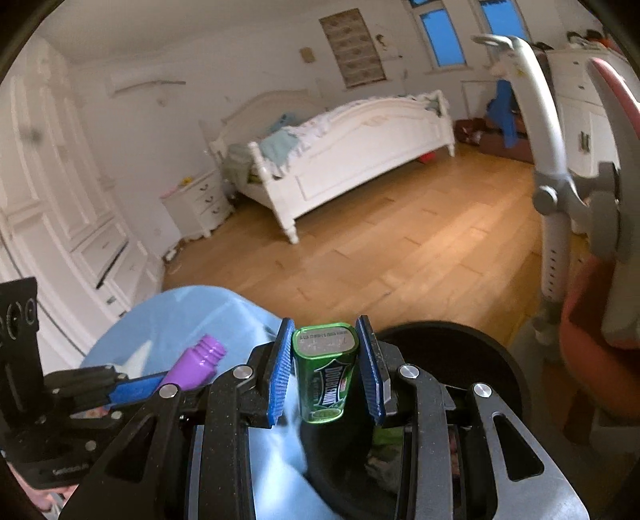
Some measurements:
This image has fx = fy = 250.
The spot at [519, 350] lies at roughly 482 millimetres from the camera.
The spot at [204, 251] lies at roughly 2128 millimetres from the camera.
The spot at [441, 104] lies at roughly 1798 millimetres from the camera.
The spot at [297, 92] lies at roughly 3005 millimetres from the camera.
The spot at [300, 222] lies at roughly 1862 millimetres from the camera.
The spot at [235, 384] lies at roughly 77 millimetres from the camera.
